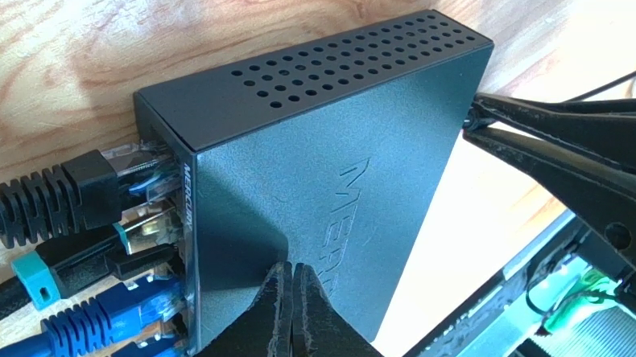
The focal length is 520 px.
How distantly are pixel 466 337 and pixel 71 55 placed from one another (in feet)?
1.779

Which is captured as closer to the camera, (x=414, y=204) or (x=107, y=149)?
(x=107, y=149)

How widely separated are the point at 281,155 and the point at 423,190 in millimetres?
77

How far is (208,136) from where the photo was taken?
10.3cm

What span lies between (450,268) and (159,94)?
30.0cm

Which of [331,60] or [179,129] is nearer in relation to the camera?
[179,129]

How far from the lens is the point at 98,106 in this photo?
0.353ft

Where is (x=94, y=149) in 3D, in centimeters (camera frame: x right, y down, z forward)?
(-4.9, -0.6, 11.2)

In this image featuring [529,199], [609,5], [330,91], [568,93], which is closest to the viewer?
[330,91]

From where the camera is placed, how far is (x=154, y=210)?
113 millimetres

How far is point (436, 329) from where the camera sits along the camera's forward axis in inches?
19.00

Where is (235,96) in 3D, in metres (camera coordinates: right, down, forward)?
(-0.018, -0.018, 0.114)

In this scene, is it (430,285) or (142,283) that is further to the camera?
(430,285)

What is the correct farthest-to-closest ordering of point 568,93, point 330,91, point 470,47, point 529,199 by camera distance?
point 529,199 > point 568,93 > point 470,47 > point 330,91

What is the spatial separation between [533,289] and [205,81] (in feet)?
1.907

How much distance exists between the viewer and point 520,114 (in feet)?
0.659

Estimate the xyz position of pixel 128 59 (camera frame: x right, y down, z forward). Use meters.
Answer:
(-0.039, -0.024, 0.106)

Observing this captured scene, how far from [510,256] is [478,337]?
0.171 metres

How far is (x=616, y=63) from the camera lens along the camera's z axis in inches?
13.22

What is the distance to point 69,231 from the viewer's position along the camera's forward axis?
10.1cm

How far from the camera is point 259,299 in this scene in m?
0.111

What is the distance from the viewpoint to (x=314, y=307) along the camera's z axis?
0.105 meters

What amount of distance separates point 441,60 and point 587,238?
53.3 centimetres
